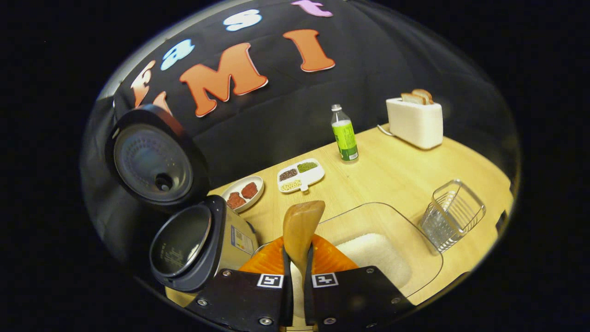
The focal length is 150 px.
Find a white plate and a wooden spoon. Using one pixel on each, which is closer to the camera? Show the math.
White plate: pixel (312, 175), depth ≈ 47.5 cm
Wooden spoon: pixel (304, 213), depth ≈ 10.4 cm
Compare the depths: 10.4 < 47.5
Closer to the camera: wooden spoon
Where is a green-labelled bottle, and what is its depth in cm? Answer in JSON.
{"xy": [343, 129], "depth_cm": 40.4}
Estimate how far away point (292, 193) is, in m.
0.446
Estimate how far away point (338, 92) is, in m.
0.575
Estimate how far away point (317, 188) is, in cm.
42.1
